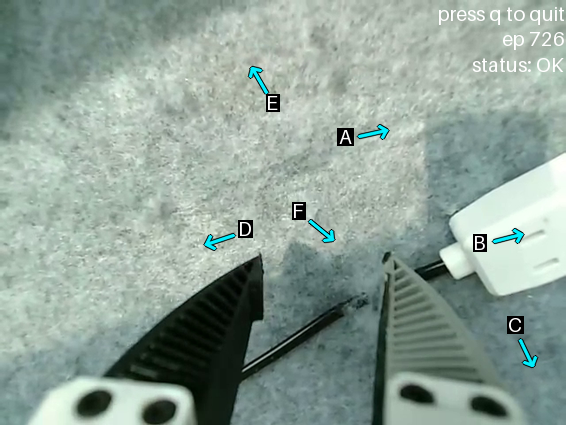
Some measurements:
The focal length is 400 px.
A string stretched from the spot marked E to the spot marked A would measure 1.8 inches.
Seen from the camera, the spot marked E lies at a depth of 4.7 inches.
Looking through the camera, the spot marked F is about 5.6 inches away.
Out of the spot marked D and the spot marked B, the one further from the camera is the spot marked D.
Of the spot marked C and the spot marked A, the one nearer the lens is the spot marked A.
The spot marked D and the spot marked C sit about 5.6 inches from each other.
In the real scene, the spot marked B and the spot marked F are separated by 2.3 inches, point to point.
